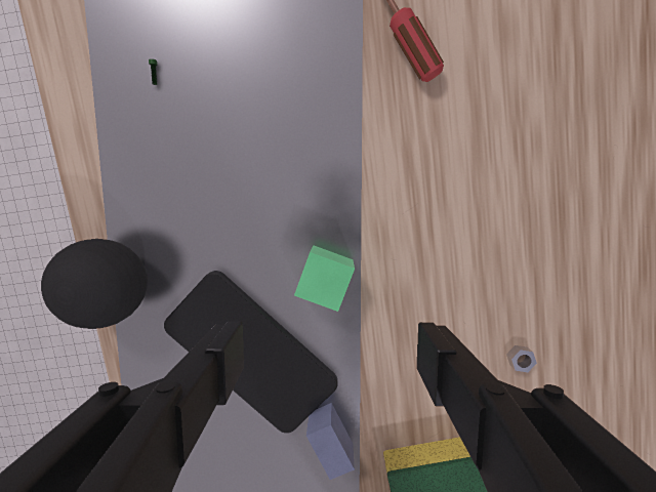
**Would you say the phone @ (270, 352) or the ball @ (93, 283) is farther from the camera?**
the phone

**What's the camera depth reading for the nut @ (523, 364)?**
321mm

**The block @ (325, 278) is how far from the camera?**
280mm

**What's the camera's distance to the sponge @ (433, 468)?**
308mm

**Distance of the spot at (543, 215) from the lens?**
306mm

